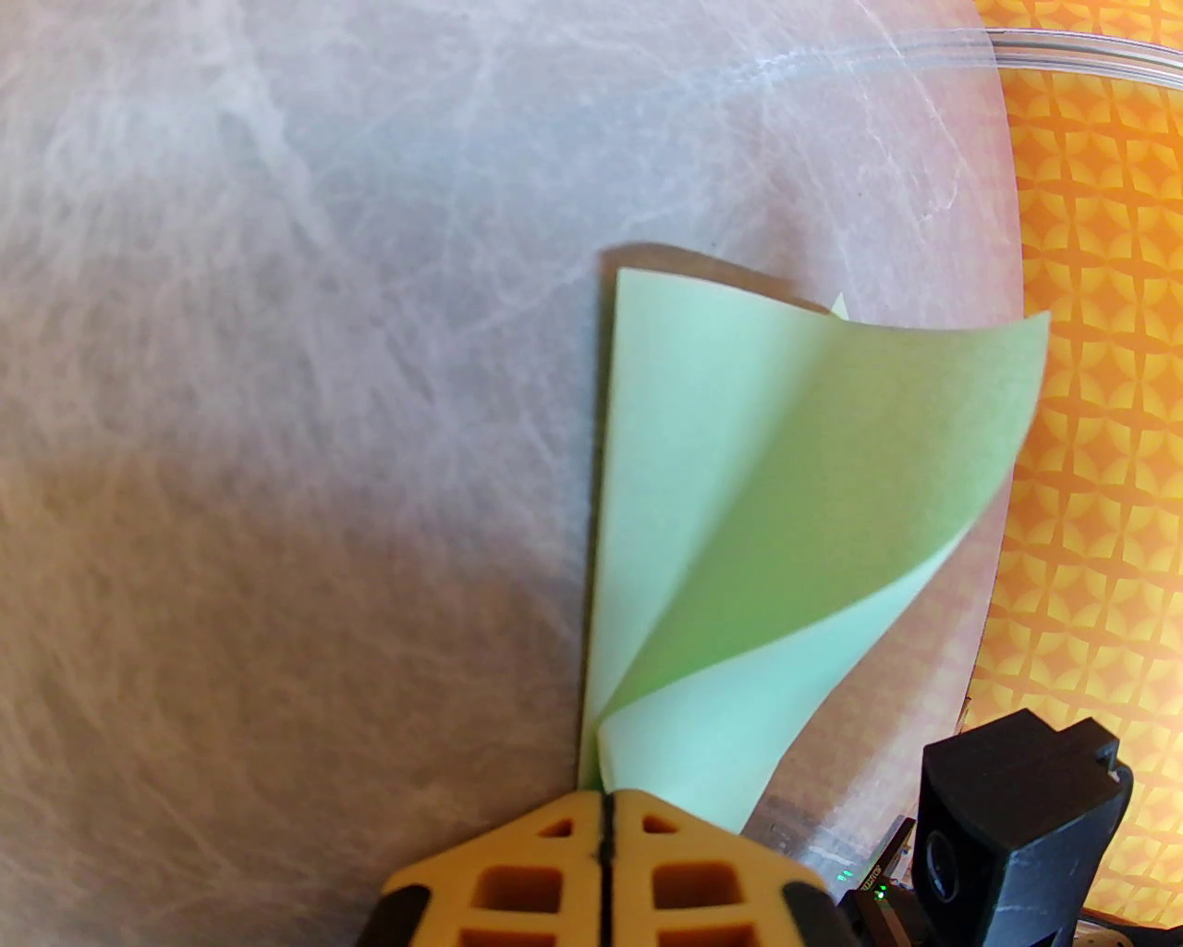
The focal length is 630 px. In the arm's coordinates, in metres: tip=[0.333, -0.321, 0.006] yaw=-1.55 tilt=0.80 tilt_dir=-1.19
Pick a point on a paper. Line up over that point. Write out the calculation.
Paper: pixel (798, 465)
Going straight down, the gripper lands at: (552, 782)
Offset right in the picture ≈ 0.036 m
Offset up in the picture ≈ 0.048 m
Picture right, in the arm's axes = (cos(yaw), sin(yaw)) = (cos(-1.55), sin(-1.55)) = (0.021, -1.000)
Picture up, in the arm's axes = (-sin(yaw), cos(yaw)) = (1.000, 0.021)
Move = offset right × picture right + offset up × picture up = 0.036 × (0.021, -1.000) + 0.048 × (1.000, 0.021) = (0.049, -0.035) m
New position = tip + move = (0.333, -0.321) + (0.049, -0.035) = (0.382, -0.356) m
Distance to move = √(0.049² + (-0.035)²) = 0.060 m
Lined up already (within 0.02 m)? 0.060 ≥ 0.02, so no
